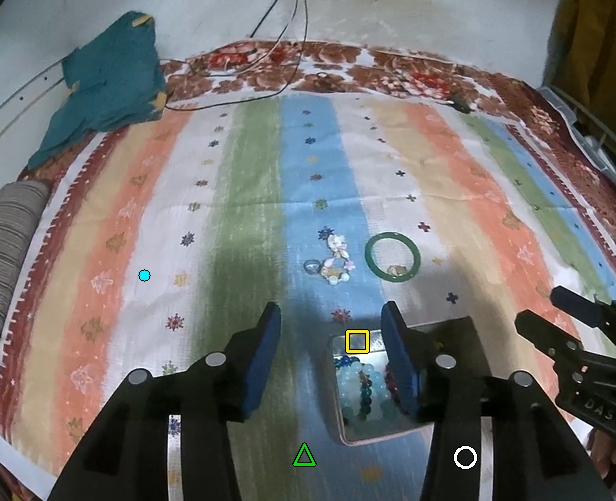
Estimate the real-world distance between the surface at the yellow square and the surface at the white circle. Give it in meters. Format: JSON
{"value_m": 0.196}
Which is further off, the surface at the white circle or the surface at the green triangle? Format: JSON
{"value": "surface at the green triangle"}
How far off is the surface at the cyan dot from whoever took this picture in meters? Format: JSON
{"value_m": 0.306}
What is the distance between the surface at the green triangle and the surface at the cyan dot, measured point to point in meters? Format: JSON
{"value_m": 0.277}
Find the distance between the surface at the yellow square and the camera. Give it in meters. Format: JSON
{"value_m": 0.232}
